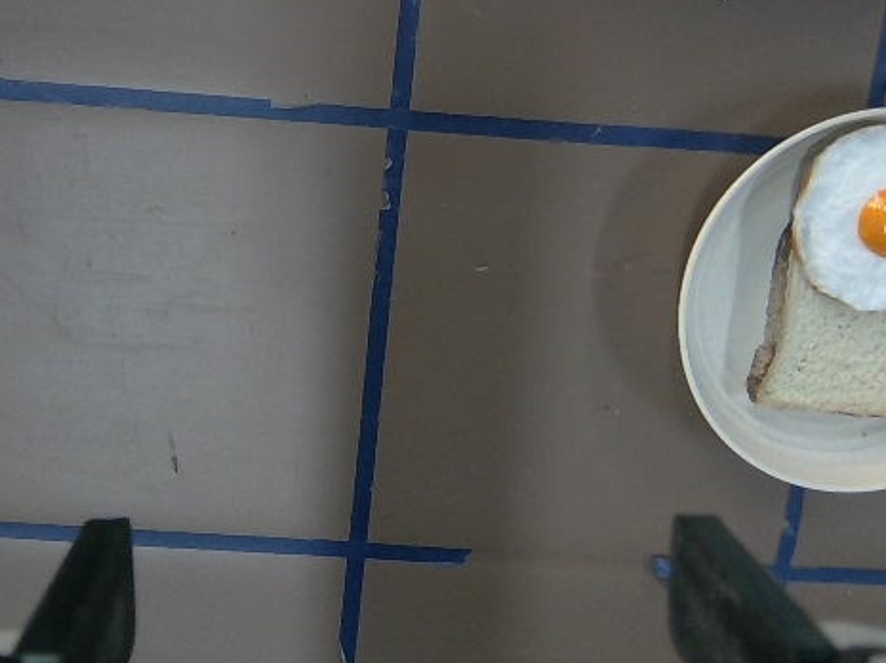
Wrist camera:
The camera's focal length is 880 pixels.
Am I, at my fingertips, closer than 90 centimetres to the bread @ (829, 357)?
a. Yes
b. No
a.
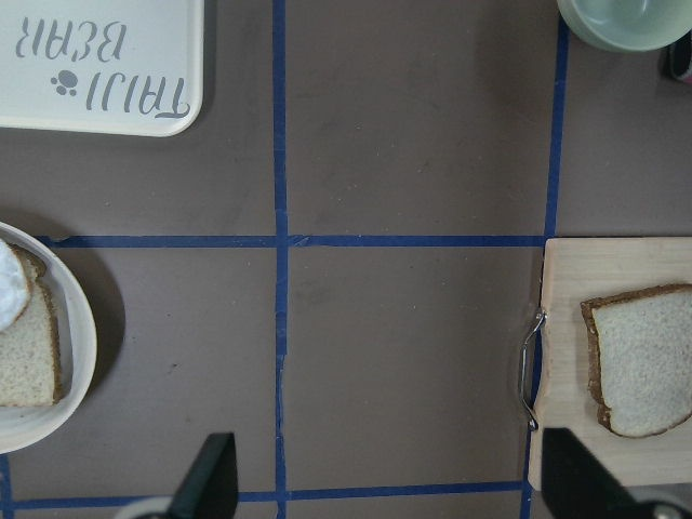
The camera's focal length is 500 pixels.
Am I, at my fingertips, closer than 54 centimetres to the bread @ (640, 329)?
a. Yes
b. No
a.
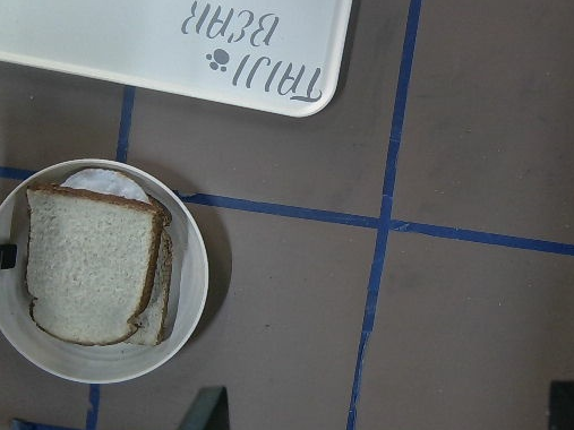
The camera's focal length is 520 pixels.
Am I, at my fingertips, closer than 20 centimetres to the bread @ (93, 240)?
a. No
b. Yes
a.
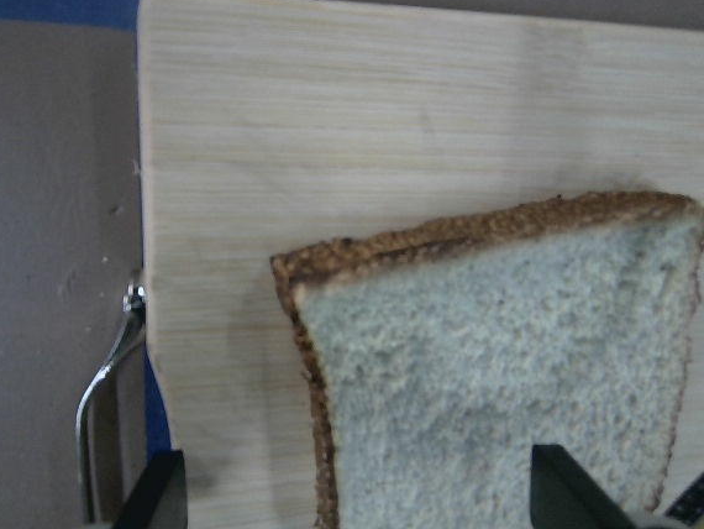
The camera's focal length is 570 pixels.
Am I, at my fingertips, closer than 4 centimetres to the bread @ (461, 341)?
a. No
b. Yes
a.
